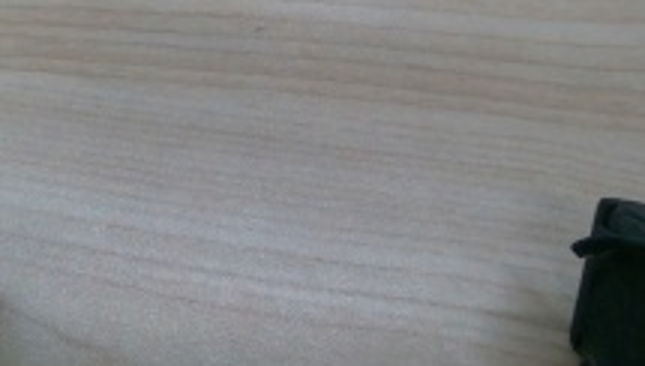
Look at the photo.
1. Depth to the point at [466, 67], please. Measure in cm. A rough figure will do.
13 centimetres.
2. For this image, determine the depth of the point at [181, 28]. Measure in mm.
121 millimetres.
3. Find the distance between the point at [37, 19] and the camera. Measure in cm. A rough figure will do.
12 centimetres.
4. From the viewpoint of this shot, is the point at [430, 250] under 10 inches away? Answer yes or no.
Yes.
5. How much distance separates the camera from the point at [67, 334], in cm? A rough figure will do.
9 centimetres.
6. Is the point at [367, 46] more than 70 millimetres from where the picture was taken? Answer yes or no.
Yes.
